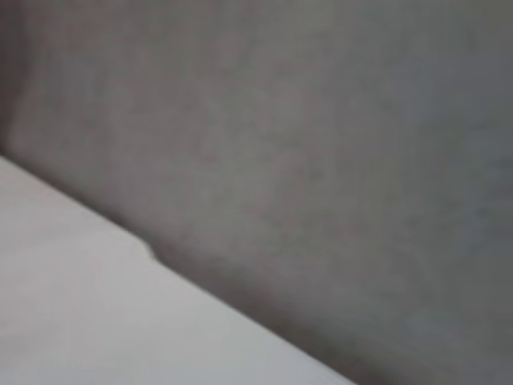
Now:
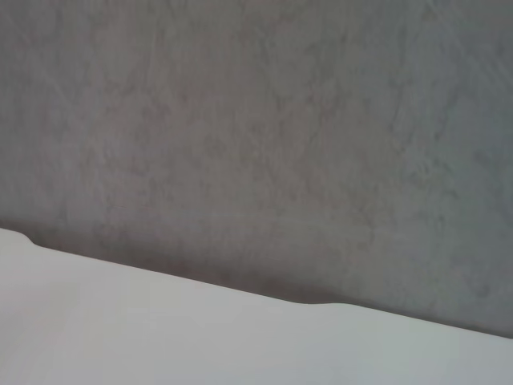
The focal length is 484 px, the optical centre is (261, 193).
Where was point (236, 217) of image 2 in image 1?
[362, 300]
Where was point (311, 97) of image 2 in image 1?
[485, 211]
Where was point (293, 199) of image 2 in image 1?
[431, 304]
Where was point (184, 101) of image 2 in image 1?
[343, 172]
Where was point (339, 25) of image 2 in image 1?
out of view
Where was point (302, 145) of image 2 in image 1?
[458, 255]
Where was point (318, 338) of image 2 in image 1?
out of view
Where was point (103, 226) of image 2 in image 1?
[222, 260]
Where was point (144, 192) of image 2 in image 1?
[273, 243]
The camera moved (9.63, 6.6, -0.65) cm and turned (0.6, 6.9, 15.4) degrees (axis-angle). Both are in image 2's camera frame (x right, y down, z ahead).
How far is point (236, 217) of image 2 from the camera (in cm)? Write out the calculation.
Match in image 1: (362, 300)
Lens distortion: small
With the camera's turn undone = (362, 300) rotated by (-0.6, -6.9, -15.4) degrees = (328, 281)
Shift in x = 328 - 236 = 92 px
Pixels from centre = 328 - 261 = 67 px
Depth = (focal length * move right - pixels from centre * move ahead) / shift = (484 * 9.63 - 67 * (-0.65)) / 92 = (4660.92 - (-43.55)) / 92 = 4704.47 / 92 = 51.1 cm
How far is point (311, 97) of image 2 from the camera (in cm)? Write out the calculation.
Match in image 1: (485, 211)
Lens distortion: small
With the camera's turn undone = (485, 211) rotated by (-0.6, -6.9, -15.4) degrees = (416, 165)
Shift in x = 416 - 311 = 105 px
Pixels from centre = 416 - 261 = 155 px
Depth = (focal length * move right - pixels from centre * move ahead) / shift = (484 * 9.63 - 155 * (-0.65)) / 105 = (4660.92 - (-100.75)) / 105 = 4761.67 / 105 = 45.3 cm
